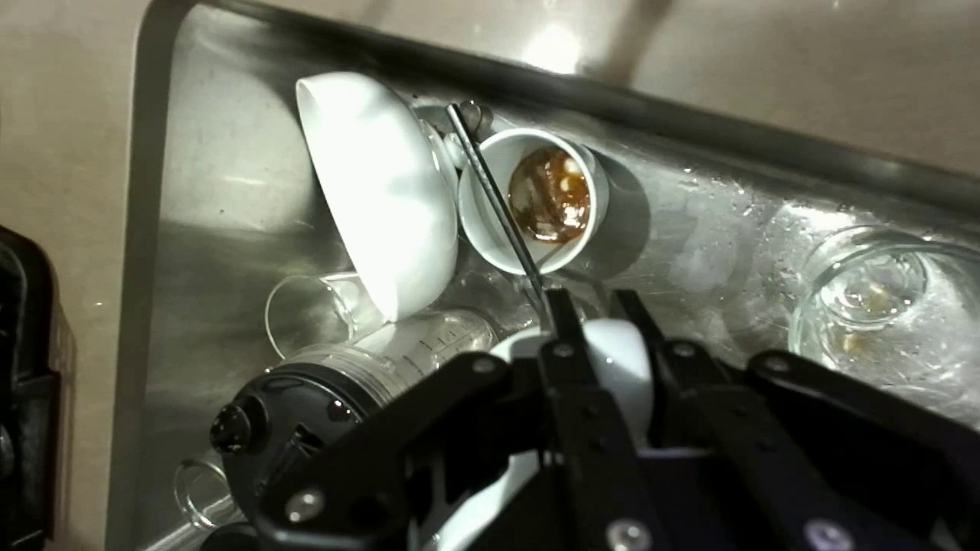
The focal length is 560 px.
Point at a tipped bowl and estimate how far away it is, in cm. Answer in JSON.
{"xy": [383, 199], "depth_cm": 30.2}
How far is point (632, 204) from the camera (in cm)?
38.5
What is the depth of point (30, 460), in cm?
36.0
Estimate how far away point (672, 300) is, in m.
0.390
